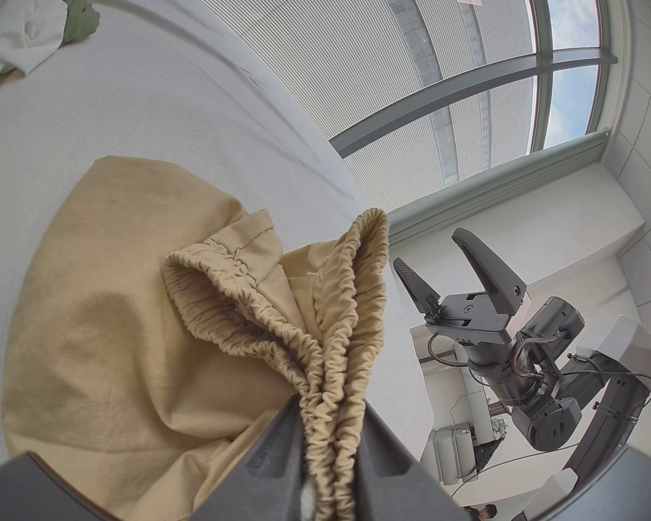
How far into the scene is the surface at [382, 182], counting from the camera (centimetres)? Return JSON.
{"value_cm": 146.6}
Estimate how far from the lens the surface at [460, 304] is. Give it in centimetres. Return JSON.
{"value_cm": 20.0}
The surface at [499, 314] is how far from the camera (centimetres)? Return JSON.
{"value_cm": 14.6}
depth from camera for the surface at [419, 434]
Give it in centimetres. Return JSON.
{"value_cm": 50.3}
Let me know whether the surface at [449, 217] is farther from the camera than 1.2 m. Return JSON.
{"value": true}
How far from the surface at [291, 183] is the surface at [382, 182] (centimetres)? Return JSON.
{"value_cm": 122.7}
